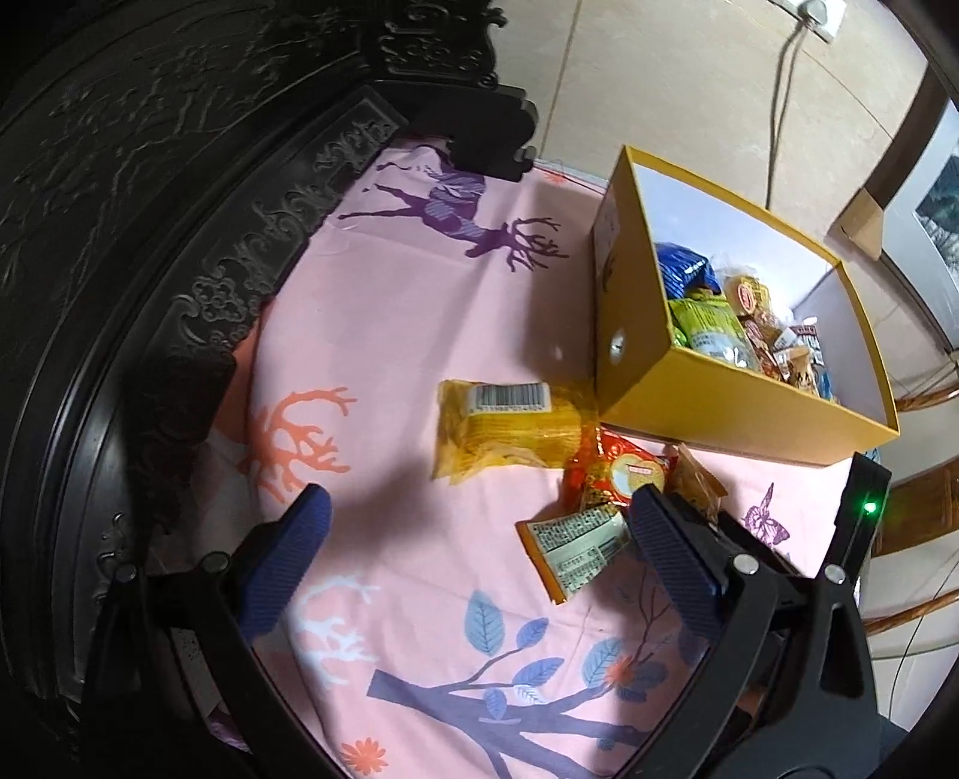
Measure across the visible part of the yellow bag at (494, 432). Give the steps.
Real size: about 10.8 cm
Edges: (438, 431), (595, 435)
Size in pixels = sqrt((595 - 438)^2 + (435 - 431)^2) = 157 px
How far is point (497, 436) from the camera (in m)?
0.22
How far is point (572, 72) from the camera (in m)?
0.32
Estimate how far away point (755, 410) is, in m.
0.19
